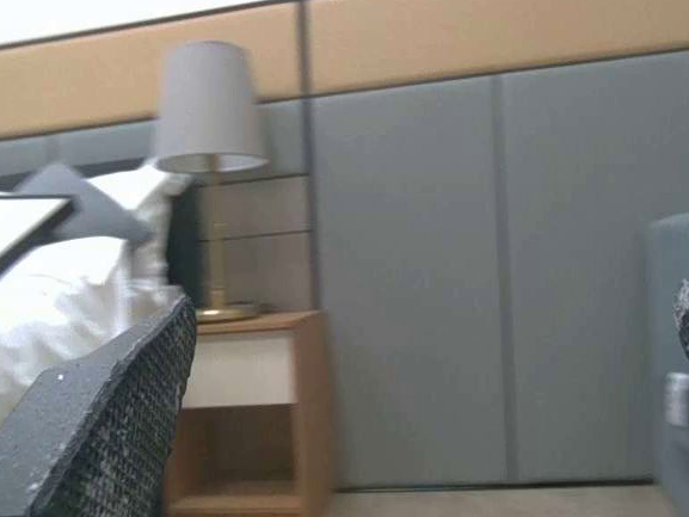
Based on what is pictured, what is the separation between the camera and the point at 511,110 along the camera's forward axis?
5.013 feet

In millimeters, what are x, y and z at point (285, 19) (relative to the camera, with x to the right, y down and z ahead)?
(-166, -519, 1737)

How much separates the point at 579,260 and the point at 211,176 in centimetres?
103.1

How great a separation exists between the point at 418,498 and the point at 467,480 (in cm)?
17.4

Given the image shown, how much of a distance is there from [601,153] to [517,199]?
231mm

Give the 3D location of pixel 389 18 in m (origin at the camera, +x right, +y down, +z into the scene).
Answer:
(0.131, -0.507, 1.665)

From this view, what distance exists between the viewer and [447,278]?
1.57 metres

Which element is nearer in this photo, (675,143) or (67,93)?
(675,143)

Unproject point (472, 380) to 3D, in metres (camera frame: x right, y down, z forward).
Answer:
(0.349, 0.249, 1.555)

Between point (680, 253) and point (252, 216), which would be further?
point (252, 216)

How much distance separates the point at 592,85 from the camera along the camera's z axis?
148.3 cm

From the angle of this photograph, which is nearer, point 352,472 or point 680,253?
point 680,253

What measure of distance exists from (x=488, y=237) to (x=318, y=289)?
49.3 centimetres

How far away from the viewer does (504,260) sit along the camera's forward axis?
153.1 cm

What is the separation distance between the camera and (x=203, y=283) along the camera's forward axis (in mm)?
1771

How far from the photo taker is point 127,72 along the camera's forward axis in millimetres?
1885

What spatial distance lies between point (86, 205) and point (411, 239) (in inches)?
32.28

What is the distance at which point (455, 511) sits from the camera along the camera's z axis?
138.7 centimetres

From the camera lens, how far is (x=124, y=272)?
4.411 feet

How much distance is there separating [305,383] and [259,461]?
316 mm

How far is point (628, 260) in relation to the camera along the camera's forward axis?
1.46 meters
